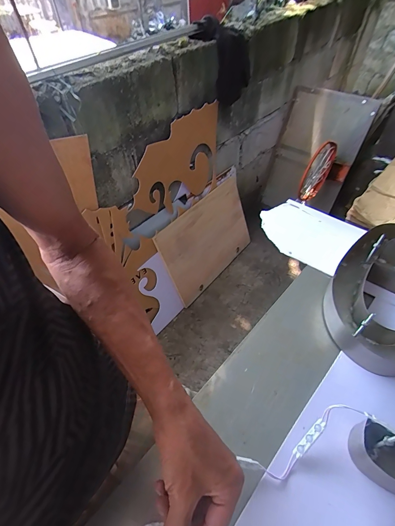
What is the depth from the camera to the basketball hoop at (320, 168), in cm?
144.1
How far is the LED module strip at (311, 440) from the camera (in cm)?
38.5
